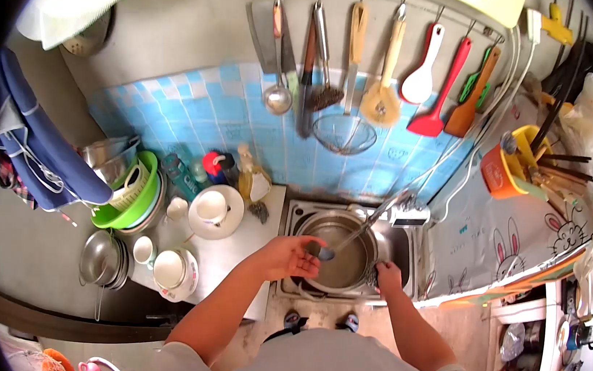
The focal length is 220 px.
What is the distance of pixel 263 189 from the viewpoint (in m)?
0.80

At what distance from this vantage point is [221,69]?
47.2 cm

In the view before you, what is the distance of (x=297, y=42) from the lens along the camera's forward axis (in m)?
0.40

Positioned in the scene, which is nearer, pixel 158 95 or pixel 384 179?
pixel 158 95

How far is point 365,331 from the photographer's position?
49.14 inches

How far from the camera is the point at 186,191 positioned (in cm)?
75.6

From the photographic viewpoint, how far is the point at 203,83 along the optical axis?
51.6cm

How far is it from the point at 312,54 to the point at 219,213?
0.53m

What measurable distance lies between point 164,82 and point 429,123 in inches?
28.50

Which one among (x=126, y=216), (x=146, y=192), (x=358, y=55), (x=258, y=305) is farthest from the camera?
(x=258, y=305)

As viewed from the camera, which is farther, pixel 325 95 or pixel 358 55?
pixel 325 95

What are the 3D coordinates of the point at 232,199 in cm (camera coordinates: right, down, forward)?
(-21.5, 4.7, 73.4)

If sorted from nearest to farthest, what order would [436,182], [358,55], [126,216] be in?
1. [358,55]
2. [126,216]
3. [436,182]

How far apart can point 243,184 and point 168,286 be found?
0.45 m

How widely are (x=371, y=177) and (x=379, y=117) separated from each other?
335mm

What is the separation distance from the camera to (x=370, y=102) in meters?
0.44

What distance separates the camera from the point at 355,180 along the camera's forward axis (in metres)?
0.80

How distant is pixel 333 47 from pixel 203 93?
362 millimetres

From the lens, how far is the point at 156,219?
73.7 cm

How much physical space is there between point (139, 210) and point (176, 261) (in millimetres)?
218

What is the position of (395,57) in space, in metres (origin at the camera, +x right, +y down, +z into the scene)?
(0.183, -0.249, 0.344)

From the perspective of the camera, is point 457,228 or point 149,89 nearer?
point 149,89

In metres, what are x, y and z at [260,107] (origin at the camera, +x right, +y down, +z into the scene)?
(-0.097, -0.212, 0.572)
